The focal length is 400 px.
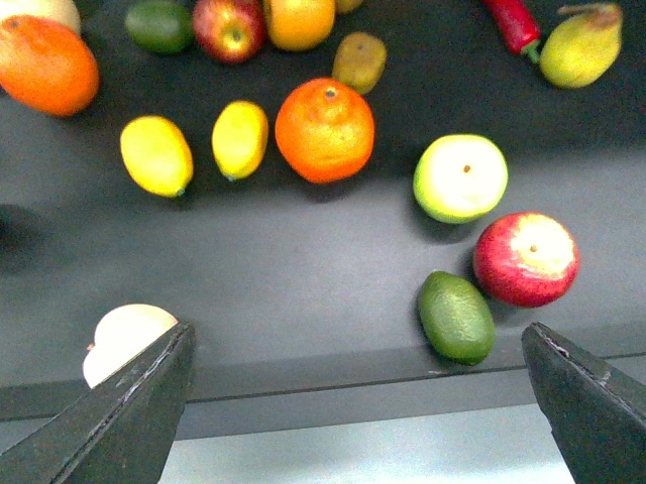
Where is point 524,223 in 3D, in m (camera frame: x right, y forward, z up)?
(0.176, 0.349, 0.021)

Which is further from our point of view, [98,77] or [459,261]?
[98,77]

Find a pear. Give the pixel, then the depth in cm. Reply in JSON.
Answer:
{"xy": [580, 45], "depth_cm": 41.6}

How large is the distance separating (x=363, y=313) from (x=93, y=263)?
28.0 cm

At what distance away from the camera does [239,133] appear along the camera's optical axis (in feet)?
1.305

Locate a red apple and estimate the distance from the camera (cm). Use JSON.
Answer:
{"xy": [526, 258], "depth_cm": 33.6}

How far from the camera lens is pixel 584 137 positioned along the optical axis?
43.8 cm

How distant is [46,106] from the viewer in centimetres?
42.6

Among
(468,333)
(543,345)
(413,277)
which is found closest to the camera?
(543,345)

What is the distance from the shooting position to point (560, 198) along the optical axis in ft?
1.365

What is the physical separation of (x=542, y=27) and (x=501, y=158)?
0.248 m

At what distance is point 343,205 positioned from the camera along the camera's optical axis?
0.419 m

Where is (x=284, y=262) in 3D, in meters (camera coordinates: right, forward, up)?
(-0.039, 0.403, -0.016)

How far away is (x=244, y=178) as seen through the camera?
0.432 metres

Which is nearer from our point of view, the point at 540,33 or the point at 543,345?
the point at 543,345

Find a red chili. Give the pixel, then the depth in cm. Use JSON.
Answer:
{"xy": [515, 22], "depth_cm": 47.0}

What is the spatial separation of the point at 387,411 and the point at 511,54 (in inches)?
16.97

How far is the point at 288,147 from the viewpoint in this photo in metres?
0.380

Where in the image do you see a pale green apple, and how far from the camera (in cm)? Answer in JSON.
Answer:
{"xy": [460, 177], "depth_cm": 36.2}

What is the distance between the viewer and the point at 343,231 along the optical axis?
0.411 m

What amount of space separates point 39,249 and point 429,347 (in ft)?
1.342
